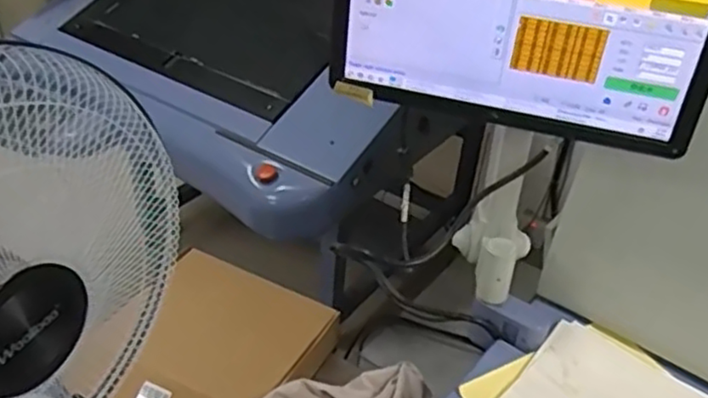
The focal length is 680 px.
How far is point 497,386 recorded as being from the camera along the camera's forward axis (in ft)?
2.570

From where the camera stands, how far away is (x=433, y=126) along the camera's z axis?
1.714 m

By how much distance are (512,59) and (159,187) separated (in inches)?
17.06

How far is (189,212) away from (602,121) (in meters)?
1.953

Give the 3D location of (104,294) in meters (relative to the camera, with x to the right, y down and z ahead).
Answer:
(-0.309, 0.118, 0.836)

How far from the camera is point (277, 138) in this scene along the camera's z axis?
1.470 metres

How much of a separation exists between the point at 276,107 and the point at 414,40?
86.3cm

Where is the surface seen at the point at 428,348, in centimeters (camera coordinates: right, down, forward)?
(16.8, 33.4, 152.1)

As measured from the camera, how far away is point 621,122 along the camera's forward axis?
677mm

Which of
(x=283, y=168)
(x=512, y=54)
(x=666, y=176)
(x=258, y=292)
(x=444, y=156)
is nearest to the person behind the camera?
(x=512, y=54)

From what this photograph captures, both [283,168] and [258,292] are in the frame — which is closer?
[258,292]

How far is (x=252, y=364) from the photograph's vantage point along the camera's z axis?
1.092 metres

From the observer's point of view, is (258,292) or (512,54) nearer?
(512,54)

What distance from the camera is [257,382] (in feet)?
3.559

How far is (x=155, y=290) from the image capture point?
85.2cm

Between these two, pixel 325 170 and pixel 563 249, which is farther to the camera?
pixel 325 170

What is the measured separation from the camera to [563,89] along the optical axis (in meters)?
0.681

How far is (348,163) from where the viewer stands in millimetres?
1406

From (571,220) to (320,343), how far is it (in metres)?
0.477

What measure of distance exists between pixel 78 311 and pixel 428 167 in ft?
4.104

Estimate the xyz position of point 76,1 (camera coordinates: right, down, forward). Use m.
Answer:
(-0.787, -0.560, 1.904)

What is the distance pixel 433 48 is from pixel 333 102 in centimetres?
76.4

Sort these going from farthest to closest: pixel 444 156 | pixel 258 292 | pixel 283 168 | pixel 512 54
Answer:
pixel 444 156 > pixel 283 168 > pixel 258 292 > pixel 512 54
